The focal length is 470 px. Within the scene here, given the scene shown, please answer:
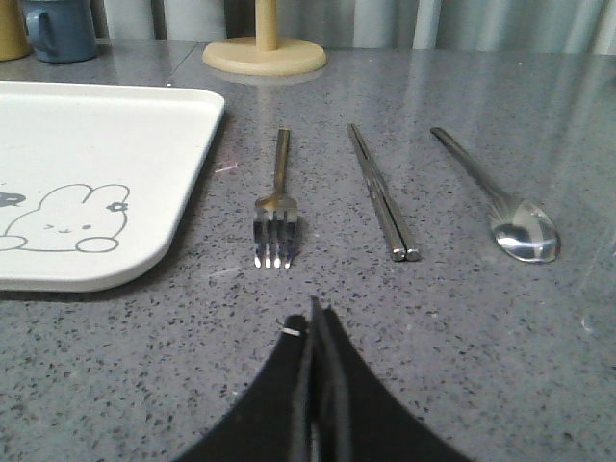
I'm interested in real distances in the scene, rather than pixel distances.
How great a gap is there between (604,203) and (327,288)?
20.0 centimetres

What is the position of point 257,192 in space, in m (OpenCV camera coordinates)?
(-0.030, -0.018, 0.300)

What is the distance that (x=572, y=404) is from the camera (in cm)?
17.4

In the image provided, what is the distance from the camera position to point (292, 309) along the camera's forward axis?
0.689 ft

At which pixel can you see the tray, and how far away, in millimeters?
(87, 164), 320 millimeters

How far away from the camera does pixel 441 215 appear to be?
284 mm

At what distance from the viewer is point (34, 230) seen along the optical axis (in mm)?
252

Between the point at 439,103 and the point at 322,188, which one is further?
the point at 439,103

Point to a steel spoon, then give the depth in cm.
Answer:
(500, 202), 29.6 cm

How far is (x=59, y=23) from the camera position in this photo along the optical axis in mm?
513

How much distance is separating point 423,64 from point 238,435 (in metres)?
0.60

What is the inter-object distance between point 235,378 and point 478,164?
0.814 feet

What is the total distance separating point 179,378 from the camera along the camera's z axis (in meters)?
0.18

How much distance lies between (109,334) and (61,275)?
0.03m

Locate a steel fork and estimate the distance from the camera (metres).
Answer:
(277, 207), 0.269 metres

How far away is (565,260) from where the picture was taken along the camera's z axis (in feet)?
0.82

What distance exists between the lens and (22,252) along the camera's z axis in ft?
0.77

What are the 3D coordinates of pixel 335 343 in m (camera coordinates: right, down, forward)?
(0.006, 0.025, 0.096)

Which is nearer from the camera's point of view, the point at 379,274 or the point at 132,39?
the point at 379,274

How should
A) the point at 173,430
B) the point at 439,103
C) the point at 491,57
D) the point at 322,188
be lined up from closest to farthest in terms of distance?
the point at 173,430
the point at 322,188
the point at 439,103
the point at 491,57
